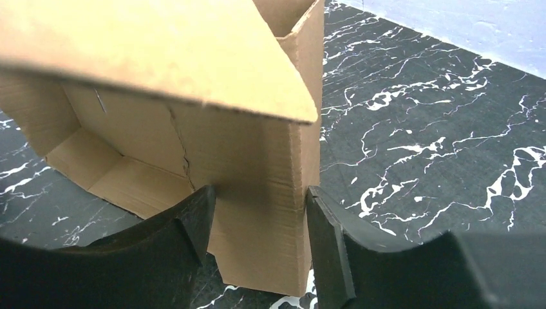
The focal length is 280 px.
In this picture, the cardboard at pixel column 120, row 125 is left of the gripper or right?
Left
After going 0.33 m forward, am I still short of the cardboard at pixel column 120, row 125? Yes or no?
No
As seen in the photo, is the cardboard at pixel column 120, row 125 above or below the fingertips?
Above
